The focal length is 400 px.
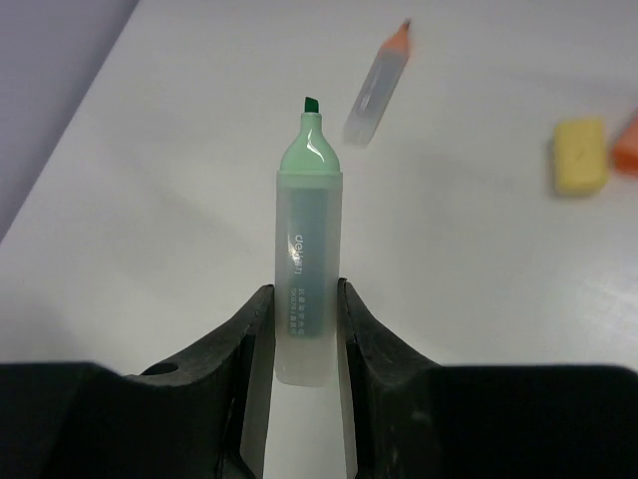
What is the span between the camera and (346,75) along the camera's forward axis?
0.325 metres

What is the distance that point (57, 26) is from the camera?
50.8cm

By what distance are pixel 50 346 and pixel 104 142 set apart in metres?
0.242

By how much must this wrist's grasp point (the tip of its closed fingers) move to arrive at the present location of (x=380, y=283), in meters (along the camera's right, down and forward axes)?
(0.044, 0.008, 0.110)

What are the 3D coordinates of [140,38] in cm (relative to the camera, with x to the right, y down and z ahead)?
(-23.7, -26.7, 51.1)

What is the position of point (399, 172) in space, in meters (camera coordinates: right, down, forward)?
(0.055, -0.049, 0.276)

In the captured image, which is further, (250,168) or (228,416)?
(250,168)

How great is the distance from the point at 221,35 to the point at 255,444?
441 millimetres

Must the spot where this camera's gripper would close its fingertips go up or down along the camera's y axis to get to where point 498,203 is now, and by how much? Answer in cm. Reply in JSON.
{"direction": "up", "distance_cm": 4.3}

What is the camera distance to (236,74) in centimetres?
39.4

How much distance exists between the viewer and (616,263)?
202 mm

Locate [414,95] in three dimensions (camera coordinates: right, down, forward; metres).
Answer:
(0.069, -0.108, 0.289)

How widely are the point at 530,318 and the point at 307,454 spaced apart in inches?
6.23

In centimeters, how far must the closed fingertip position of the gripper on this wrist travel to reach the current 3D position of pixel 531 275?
14.1

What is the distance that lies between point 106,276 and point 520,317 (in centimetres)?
37.6

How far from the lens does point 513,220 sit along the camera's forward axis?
0.760 ft

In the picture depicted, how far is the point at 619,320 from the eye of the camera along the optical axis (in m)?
0.195

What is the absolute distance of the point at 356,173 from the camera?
29.3cm

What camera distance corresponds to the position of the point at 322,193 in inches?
5.27

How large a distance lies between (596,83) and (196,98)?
1.152ft

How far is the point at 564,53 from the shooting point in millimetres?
246

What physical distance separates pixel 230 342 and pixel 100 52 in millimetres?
623

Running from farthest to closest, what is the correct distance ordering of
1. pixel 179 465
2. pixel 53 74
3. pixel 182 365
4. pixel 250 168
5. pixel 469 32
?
pixel 53 74 > pixel 250 168 > pixel 469 32 > pixel 182 365 > pixel 179 465

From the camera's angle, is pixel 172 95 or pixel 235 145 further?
pixel 172 95

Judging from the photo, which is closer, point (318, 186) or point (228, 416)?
point (228, 416)

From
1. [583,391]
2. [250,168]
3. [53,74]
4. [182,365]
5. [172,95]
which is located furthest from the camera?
[53,74]

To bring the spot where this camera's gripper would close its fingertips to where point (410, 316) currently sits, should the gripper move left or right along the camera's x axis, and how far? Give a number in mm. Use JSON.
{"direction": "right", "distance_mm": 60}
